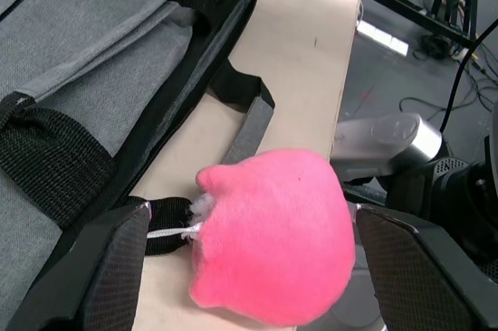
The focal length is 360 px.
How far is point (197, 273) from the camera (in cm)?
15.1
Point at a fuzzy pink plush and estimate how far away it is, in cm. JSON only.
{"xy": [274, 241], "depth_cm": 14.4}
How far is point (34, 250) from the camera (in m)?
0.14
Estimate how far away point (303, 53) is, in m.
0.27
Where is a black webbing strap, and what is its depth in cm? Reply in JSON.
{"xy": [59, 165], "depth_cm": 15.6}
